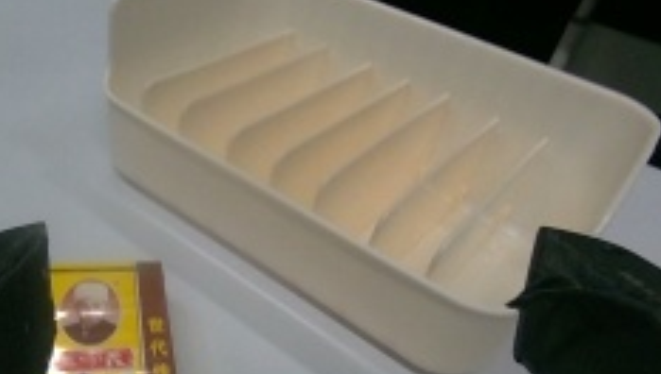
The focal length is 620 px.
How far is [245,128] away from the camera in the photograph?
0.276m

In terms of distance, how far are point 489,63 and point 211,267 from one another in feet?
0.575

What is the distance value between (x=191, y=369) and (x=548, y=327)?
17.4 centimetres

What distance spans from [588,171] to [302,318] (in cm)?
15.4

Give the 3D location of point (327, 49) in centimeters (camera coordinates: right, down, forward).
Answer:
(-0.3, -7.9, 36.9)

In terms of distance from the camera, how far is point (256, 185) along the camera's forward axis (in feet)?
0.847

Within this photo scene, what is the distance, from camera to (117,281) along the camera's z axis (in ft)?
0.753

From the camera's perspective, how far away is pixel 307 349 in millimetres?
258

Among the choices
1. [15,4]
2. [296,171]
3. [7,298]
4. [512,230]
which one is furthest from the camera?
[15,4]

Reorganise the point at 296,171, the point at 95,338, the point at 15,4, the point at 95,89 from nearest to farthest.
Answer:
the point at 95,338 → the point at 296,171 → the point at 95,89 → the point at 15,4

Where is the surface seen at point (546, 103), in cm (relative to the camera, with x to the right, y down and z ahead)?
(10.3, -4.0, 32.8)

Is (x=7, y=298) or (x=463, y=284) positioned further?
(x=463, y=284)

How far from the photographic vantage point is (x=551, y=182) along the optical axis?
0.330 m

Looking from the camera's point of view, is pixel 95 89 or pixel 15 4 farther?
pixel 15 4

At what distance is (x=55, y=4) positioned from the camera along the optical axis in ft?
1.635

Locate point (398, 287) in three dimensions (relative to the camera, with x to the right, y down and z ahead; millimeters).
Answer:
(25, 38, 239)

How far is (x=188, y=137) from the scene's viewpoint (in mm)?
287

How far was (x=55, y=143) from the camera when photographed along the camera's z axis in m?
0.336

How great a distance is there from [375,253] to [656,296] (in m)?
0.161

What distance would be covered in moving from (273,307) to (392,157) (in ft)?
0.313

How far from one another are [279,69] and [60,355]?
0.633 feet

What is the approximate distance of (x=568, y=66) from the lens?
1772mm

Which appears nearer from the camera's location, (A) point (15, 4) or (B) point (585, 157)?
(B) point (585, 157)
